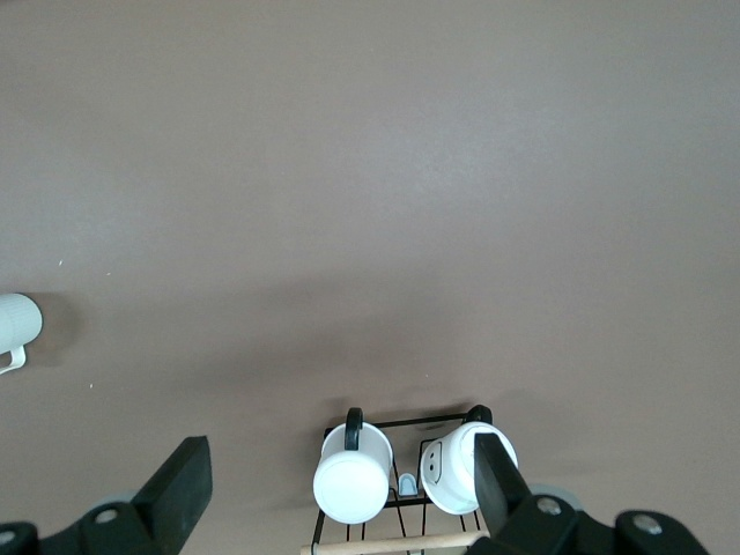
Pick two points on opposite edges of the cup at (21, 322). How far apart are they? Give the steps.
Physical span ≈ 10.6 cm
Opposite edges: (21, 294), (21, 367)
Span in the image = 367 − 294 = 73 px
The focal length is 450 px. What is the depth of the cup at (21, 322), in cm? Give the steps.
Distance from the camera = focal length × physical span / span in the image = 450 × 10.6 / 73 = 65.3 cm
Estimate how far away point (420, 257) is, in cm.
61.2
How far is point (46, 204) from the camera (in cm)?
61.7
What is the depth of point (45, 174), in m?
0.61
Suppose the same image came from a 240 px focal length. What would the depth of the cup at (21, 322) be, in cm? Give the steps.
Distance from the camera = focal length × physical span / span in the image = 240 × 10.6 / 73 = 34.8 cm
